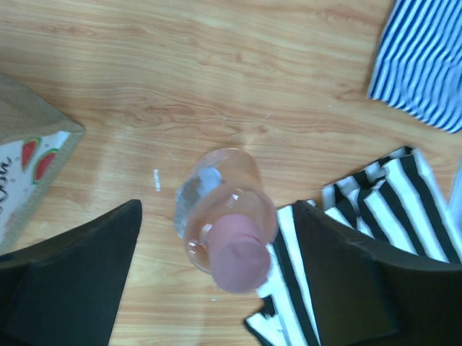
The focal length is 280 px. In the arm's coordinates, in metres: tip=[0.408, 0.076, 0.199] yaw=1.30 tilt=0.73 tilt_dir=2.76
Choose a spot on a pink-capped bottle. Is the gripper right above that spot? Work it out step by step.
Pink-capped bottle: pixel (225, 214)
Where the gripper would land: (215, 203)
Gap right in the image ≈ 0.005 m
Gap up in the image ≈ -0.004 m
Image right, in the arm's axes = (cos(yaw), sin(yaw)) = (cos(1.30), sin(1.30)) = (0.267, 0.964)
Image up, in the arm's axes = (-sin(yaw), cos(yaw)) = (-0.964, 0.267)
Move = gap right * image right + gap up * image up = 0.005 * (0.267, 0.964) + (-0.004) * (-0.964, 0.267) = (0.005, 0.004) m
Target = tip + move = (0.408, 0.076) + (0.005, 0.004) = (0.413, 0.080) m
Distance to move = sqrt(0.005^2 + 0.004^2) = 0.006 m
Lined up (within 0.02 m)? 0.006 < 0.02, so yes
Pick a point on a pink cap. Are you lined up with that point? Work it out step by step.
Pink cap: pixel (238, 254)
Where the gripper would land: (215, 203)
Gap right in the image ≈ 0.008 m
Gap up in the image ≈ -0.015 m
Image right, in the arm's axes = (cos(yaw), sin(yaw)) = (cos(1.30), sin(1.30)) = (0.267, 0.964)
Image up, in the arm's axes = (-sin(yaw), cos(yaw)) = (-0.964, 0.267)
Move = gap right * image right + gap up * image up = 0.008 * (0.267, 0.964) + (-0.015) * (-0.964, 0.267) = (0.017, 0.004) m
Target = tip + move = (0.408, 0.076) + (0.017, 0.004) = (0.425, 0.080) m
Distance to move = sqrt(0.017^2 + 0.004^2) = 0.017 m
Lined up (within 0.02 m)? 0.017 < 0.02, so yes
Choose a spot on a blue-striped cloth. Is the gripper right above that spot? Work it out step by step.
Blue-striped cloth: pixel (416, 79)
Where the gripper would land: (215, 203)
Gap right in the image ≈ 0.235 m
Gap up in the image ≈ 0.099 m
Image right, in the arm's axes = (cos(yaw), sin(yaw)) = (cos(1.30), sin(1.30)) = (0.267, 0.964)
Image up, in the arm's axes = (-sin(yaw), cos(yaw)) = (-0.964, 0.267)
Move = gap right * image right + gap up * image up = 0.235 * (0.267, 0.964) + 0.099 * (-0.964, 0.267) = (-0.033, 0.253) m
Target = tip + move = (0.408, 0.076) + (-0.033, 0.253) = (0.375, 0.329) m
Distance to move = sqrt((-0.033)^2 + 0.253^2) = 0.255 m
Lined up (within 0.02 m)? 0.255 >= 0.02, so no
